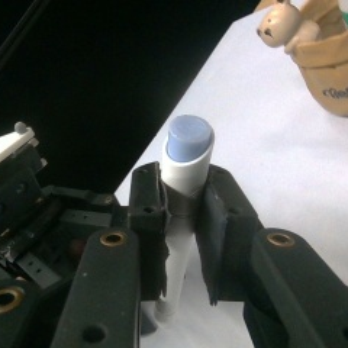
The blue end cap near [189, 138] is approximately 0.5 in in width.
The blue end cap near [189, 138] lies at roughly 3.2 in from the camera.
